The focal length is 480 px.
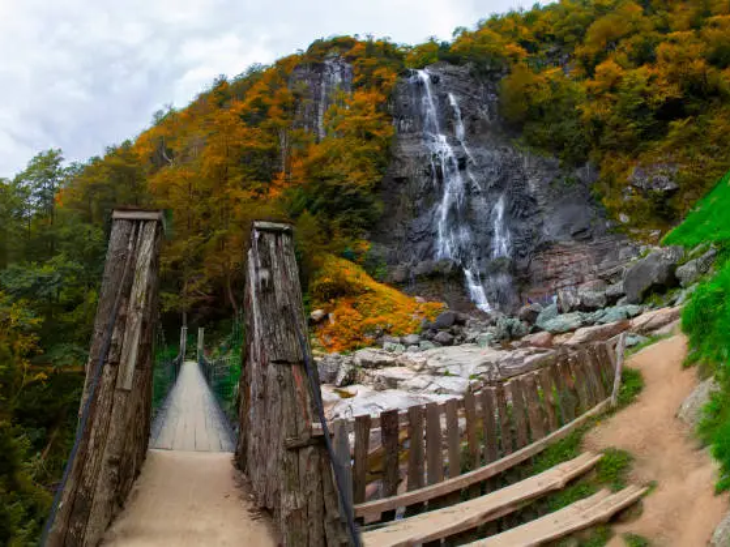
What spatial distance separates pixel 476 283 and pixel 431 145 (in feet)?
27.6

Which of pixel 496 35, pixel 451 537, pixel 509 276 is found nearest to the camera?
pixel 451 537

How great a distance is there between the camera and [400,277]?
18889 mm

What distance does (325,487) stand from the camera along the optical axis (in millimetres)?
2237

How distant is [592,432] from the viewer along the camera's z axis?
17.7 ft

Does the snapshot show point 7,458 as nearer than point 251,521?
No

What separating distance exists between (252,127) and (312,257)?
39.2 ft

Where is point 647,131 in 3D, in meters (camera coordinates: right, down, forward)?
(12.52, -6.32, 21.01)

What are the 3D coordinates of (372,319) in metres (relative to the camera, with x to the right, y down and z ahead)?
(0.24, 1.39, 14.60)

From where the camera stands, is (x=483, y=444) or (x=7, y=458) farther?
(x=7, y=458)

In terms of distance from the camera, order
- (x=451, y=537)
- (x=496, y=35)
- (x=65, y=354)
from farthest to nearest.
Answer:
(x=496, y=35)
(x=65, y=354)
(x=451, y=537)

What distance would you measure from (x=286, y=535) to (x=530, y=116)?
26.9 m

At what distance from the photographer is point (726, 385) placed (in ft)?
14.9

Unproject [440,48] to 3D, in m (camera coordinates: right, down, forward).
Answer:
(4.84, -14.32, 30.56)

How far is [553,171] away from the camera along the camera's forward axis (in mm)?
22996

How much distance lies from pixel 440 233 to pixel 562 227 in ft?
16.8

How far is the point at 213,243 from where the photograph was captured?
63.5 ft

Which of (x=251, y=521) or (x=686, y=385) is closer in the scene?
(x=251, y=521)

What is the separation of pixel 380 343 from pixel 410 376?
4242mm

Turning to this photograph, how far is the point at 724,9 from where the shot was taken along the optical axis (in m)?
22.1

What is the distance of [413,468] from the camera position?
14.4 ft

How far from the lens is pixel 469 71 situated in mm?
28114

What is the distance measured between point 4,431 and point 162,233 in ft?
34.0
